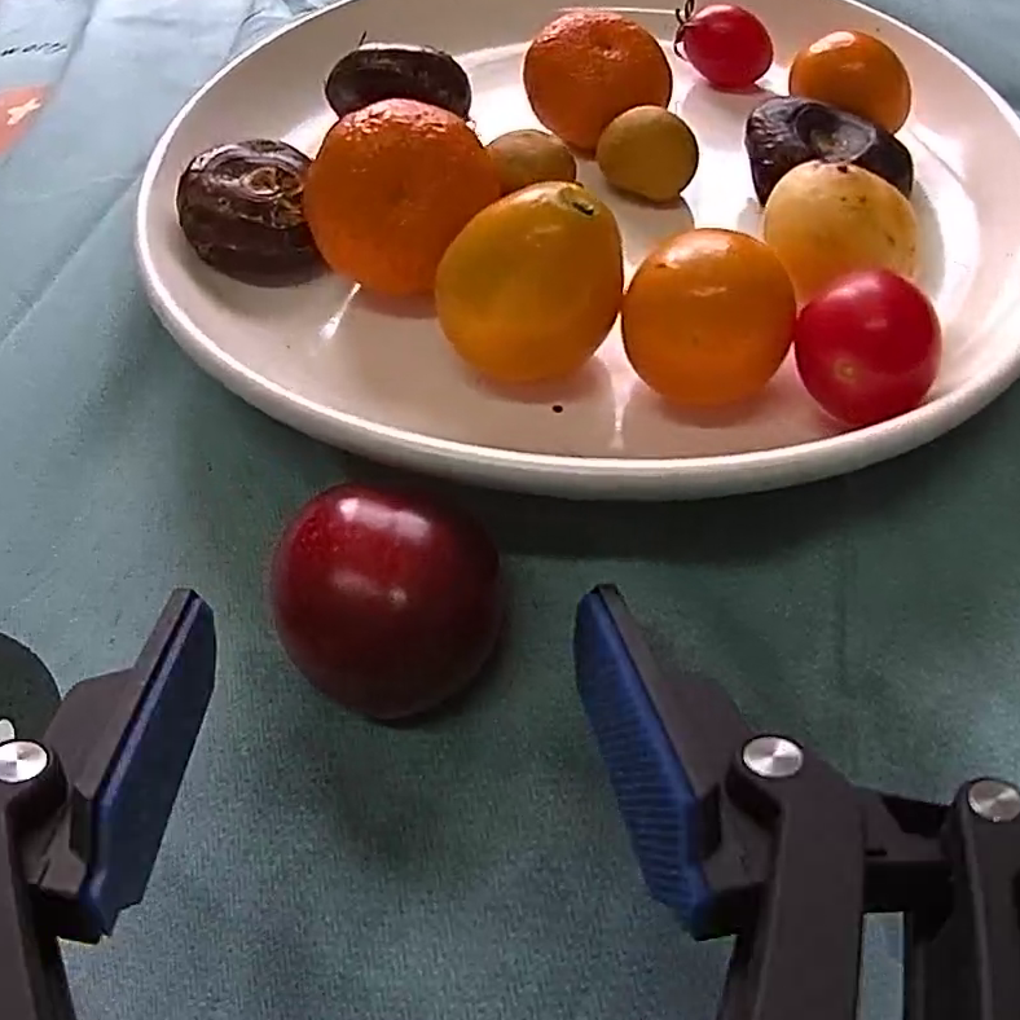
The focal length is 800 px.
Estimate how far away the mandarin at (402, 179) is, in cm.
18.5
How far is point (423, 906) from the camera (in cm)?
11.0
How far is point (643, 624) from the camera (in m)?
0.135
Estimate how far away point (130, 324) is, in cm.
21.9
